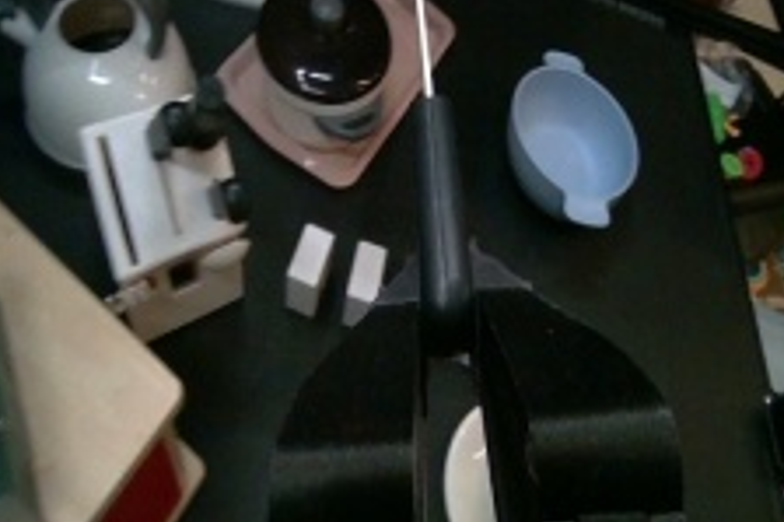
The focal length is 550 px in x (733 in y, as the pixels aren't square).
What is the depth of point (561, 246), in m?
0.477
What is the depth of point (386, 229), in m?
0.444
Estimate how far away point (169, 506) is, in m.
0.302
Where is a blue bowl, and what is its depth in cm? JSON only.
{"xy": [572, 134], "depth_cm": 51.9}
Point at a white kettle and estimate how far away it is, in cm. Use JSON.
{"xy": [71, 40], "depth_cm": 41.2}
